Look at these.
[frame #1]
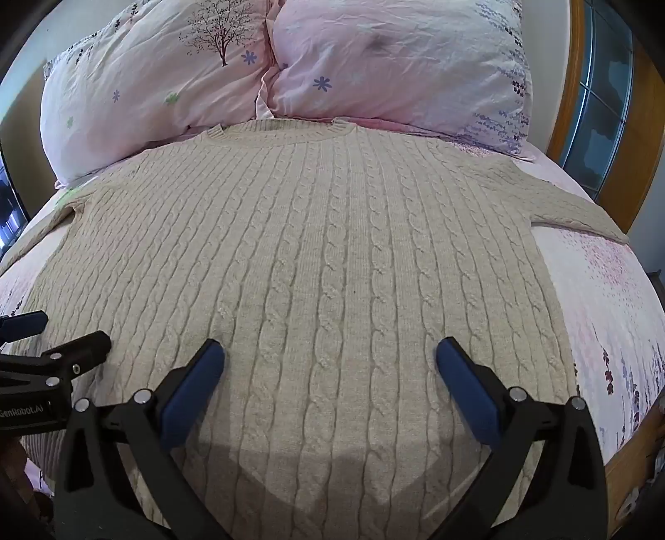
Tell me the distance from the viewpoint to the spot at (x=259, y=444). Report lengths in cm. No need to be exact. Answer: 8
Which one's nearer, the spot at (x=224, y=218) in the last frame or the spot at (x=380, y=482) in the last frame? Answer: spot at (x=380, y=482) in the last frame
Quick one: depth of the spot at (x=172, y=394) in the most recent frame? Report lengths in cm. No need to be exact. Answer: 7
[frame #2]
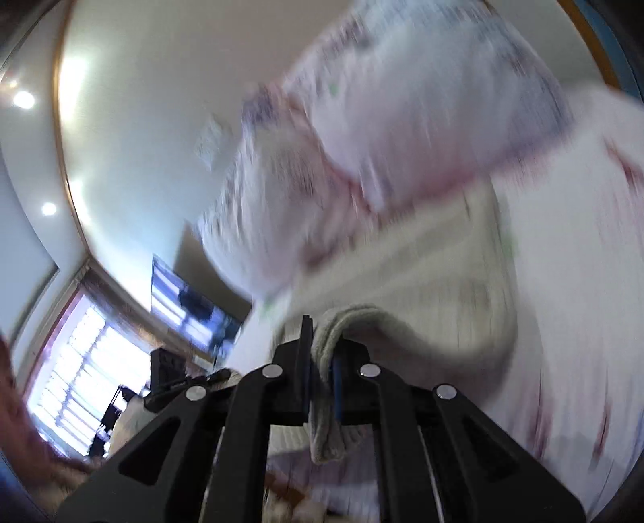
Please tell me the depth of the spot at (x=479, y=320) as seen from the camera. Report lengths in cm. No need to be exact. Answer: 18
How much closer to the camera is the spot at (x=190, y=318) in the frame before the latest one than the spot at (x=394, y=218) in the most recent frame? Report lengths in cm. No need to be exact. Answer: 33
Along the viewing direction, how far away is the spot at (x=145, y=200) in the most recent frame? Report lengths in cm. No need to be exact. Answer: 95
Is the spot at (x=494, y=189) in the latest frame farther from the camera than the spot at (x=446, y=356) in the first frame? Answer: yes
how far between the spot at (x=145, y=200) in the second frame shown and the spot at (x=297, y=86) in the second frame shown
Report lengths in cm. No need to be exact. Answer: 99
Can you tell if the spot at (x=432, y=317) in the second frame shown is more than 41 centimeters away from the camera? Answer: no
